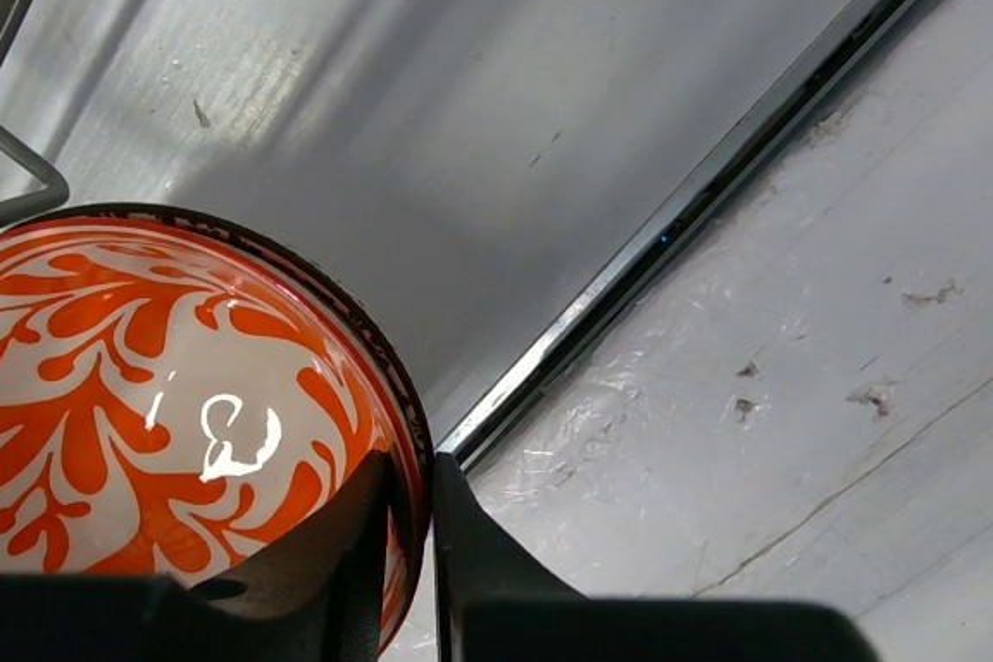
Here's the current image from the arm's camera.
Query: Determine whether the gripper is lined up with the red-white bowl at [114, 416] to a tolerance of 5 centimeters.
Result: nope
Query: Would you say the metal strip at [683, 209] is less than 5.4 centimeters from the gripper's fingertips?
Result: nope
